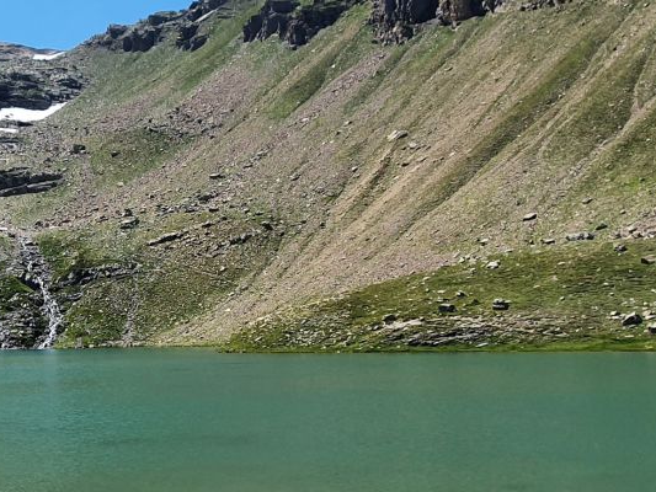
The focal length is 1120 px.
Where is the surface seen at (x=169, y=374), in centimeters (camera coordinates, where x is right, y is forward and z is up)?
(-925, 6337, -736)

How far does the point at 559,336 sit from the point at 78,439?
43992mm

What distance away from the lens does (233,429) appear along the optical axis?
37.6m

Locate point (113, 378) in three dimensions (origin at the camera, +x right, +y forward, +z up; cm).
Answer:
(-1233, 6259, -755)

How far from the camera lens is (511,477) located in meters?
27.7

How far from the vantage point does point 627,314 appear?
2923 inches

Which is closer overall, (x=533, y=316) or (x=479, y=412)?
(x=479, y=412)

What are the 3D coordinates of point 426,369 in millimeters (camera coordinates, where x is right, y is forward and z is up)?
(4782, 60071, -6442)

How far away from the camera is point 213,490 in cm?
2657

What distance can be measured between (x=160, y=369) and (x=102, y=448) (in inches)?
1362

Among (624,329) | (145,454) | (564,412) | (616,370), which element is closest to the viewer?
(145,454)

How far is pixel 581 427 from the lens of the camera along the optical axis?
1420 inches

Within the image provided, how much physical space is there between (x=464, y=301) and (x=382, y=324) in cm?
588

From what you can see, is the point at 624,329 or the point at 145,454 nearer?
the point at 145,454

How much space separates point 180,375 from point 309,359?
12707mm

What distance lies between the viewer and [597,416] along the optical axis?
38673 mm

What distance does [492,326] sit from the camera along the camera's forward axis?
76448 mm

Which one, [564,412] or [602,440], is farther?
[564,412]

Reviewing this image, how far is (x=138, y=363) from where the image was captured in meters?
76.2

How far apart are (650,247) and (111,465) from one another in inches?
2308

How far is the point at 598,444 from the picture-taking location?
107 feet

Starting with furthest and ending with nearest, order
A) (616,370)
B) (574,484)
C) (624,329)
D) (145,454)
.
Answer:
(624,329)
(616,370)
(145,454)
(574,484)

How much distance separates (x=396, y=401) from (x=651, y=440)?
12.9 meters
